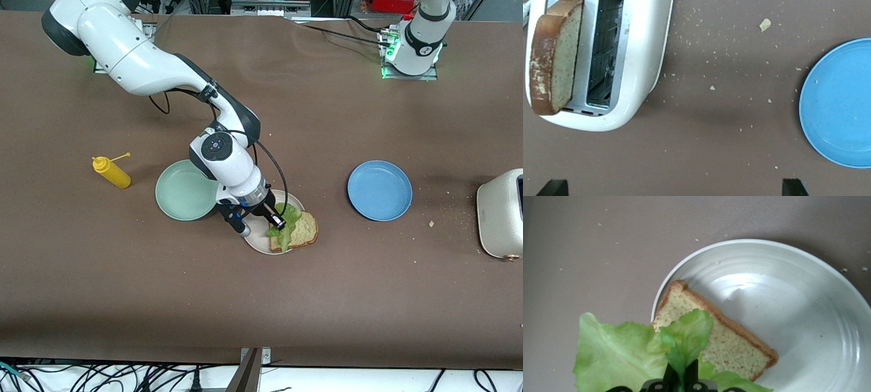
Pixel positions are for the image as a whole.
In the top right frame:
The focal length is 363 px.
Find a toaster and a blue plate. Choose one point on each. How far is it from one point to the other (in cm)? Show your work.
Toaster: at (608, 36), depth ≈ 42.5 cm
Blue plate: at (867, 102), depth ≈ 53.9 cm
Gap across the image ≈ 37.1 cm
Depth gap = 53.9 - 42.5 = 11.4 cm
Total distance = √(gap across the image² + depth gap²) = √(37.1² + 11.4²) = 38.8 cm
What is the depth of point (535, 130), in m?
0.565
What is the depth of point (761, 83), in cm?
54.2
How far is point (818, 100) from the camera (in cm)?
53.8
